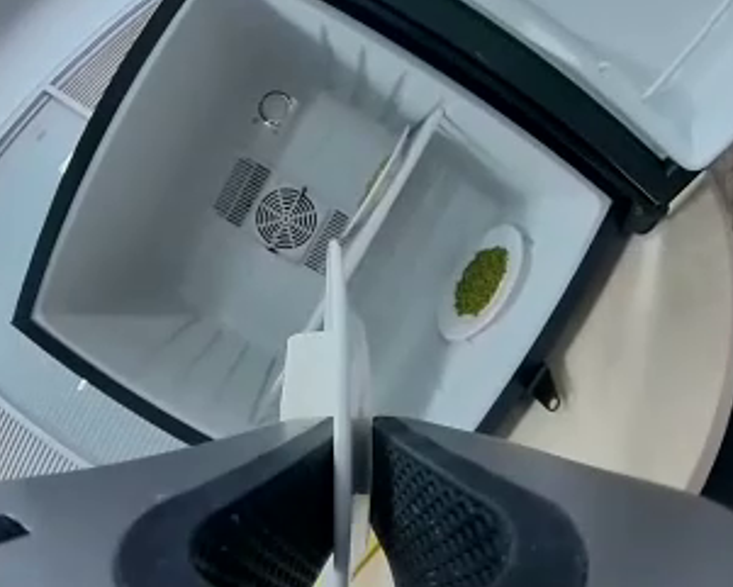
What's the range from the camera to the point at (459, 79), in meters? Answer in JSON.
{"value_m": 0.260}
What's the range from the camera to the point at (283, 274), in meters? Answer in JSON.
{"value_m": 0.498}
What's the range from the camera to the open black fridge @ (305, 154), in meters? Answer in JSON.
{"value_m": 0.461}
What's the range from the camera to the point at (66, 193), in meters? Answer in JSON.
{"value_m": 0.256}
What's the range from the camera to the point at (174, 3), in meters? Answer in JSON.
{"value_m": 0.227}
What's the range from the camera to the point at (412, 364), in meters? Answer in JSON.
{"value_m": 0.493}
